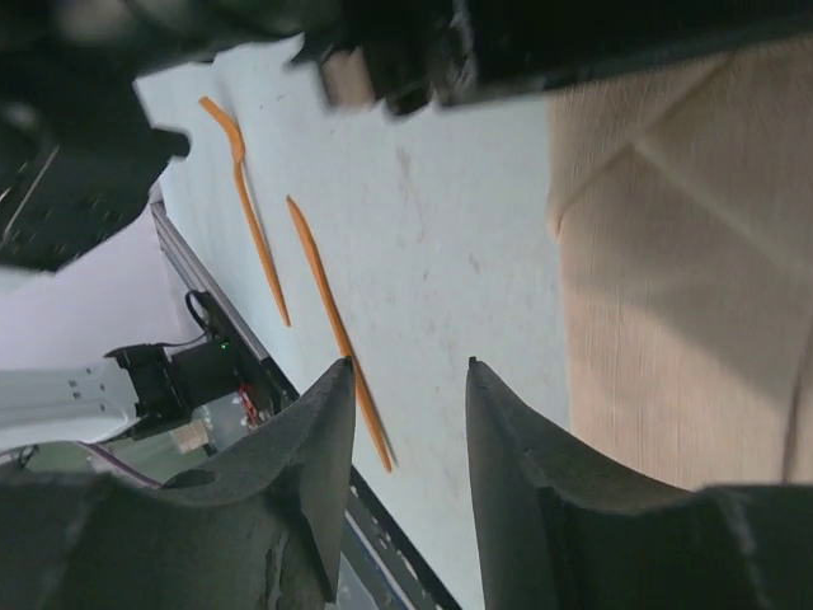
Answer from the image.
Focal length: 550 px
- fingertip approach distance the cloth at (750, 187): 2.1 centimetres
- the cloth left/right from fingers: Right by 8.0 centimetres
